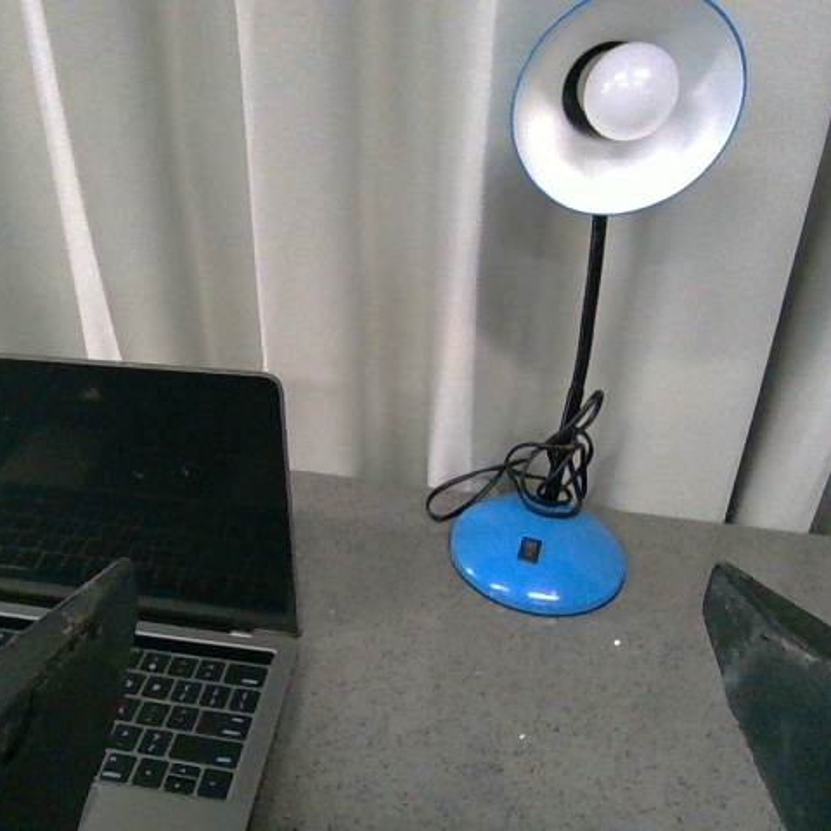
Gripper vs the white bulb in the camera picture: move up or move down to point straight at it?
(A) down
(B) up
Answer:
B
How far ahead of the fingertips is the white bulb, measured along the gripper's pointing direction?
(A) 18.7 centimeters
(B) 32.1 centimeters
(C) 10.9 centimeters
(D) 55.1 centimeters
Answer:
B
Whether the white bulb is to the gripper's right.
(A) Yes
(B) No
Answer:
A
